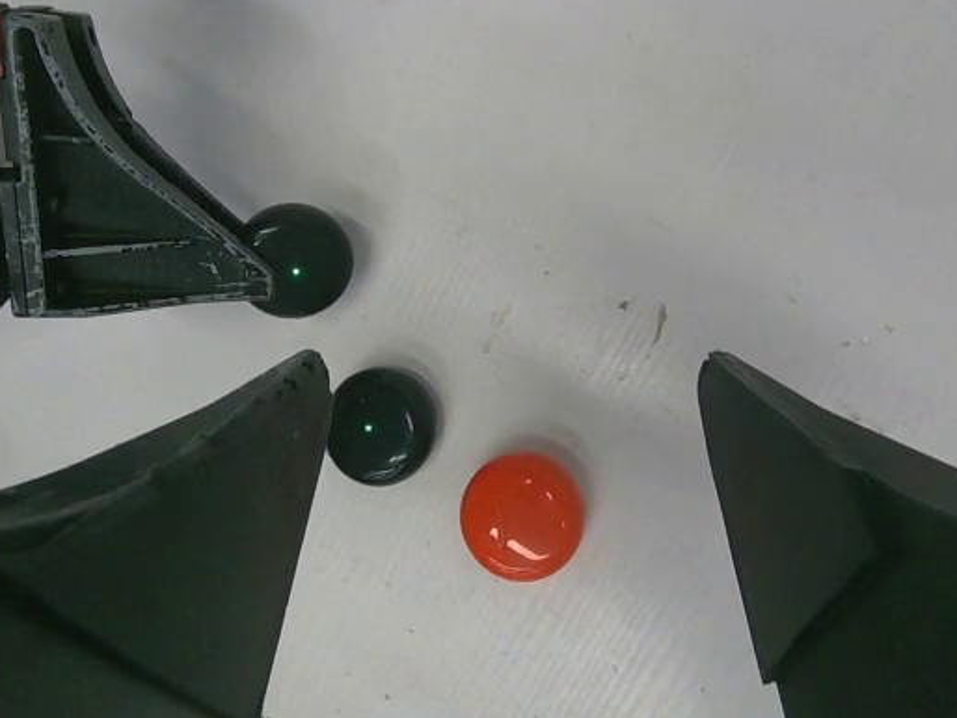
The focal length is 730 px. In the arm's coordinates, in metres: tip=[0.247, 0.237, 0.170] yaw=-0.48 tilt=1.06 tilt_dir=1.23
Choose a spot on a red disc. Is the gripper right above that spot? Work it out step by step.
Red disc: pixel (522, 505)
Where the gripper would land: (609, 384)
Error right in the picture ~ -0.031 m
Error up in the picture ~ -0.046 m
Picture right, in the arm's axes = (cos(yaw), sin(yaw)) = (cos(-0.48), sin(-0.48)) = (0.887, -0.462)
Picture up, in the arm's axes = (-sin(yaw), cos(yaw)) = (0.462, 0.887)
Move = error right * picture right + error up * picture up = -0.031 * (0.887, -0.462) + (-0.046) * (0.462, 0.887) = (-0.049, -0.026) m
Target = tip + move = (0.247, 0.237) + (-0.049, -0.026) = (0.198, 0.211) m
Distance to move = sqrt((-0.049)**2 + (-0.026)**2) = 0.055 m
Lined up (within 0.02 m)? 0.055 >= 0.02, so no
